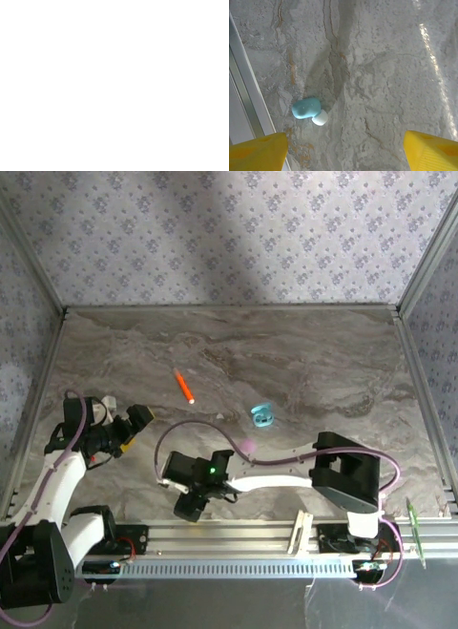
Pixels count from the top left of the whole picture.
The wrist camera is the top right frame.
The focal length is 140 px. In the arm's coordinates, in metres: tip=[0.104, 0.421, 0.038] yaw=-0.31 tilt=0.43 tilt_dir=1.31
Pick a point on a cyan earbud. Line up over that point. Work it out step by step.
Cyan earbud: at (308, 110)
Where the gripper would land: (346, 128)
Error right in the picture ≈ -0.027 m
Error up in the picture ≈ 0.018 m
Picture right, in the arm's axes = (cos(yaw), sin(yaw)) = (cos(-0.31), sin(-0.31)) = (0.952, -0.305)
Picture up, in the arm's axes = (-sin(yaw), cos(yaw)) = (0.305, 0.952)
Move = error right · picture right + error up · picture up = -0.027 · (0.952, -0.305) + 0.018 · (0.305, 0.952) = (-0.020, 0.025) m
Target = tip + move = (0.104, 0.421) + (-0.020, 0.025) = (0.084, 0.446) m
Distance to move = √((-0.020)² + 0.025²) = 0.032 m
Lined up before the move (within 0.02 m)? 0.032 ≥ 0.02, so no
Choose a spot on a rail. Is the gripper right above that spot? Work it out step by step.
Rail: at (247, 92)
Where the gripper would land: (346, 128)
Error right in the picture ≈ -0.080 m
Error up in the picture ≈ 0.031 m
Picture right, in the arm's axes = (cos(yaw), sin(yaw)) = (cos(-0.31), sin(-0.31)) = (0.952, -0.305)
Picture up, in the arm's axes = (-sin(yaw), cos(yaw)) = (0.305, 0.952)
Move = error right · picture right + error up · picture up = -0.080 · (0.952, -0.305) + 0.031 · (0.305, 0.952) = (-0.067, 0.054) m
Target = tip + move = (0.104, 0.421) + (-0.067, 0.054) = (0.037, 0.475) m
Distance to move = √((-0.067)² + 0.054²) = 0.086 m
Lined up (within 0.02 m)? 0.086 ≥ 0.02, so no
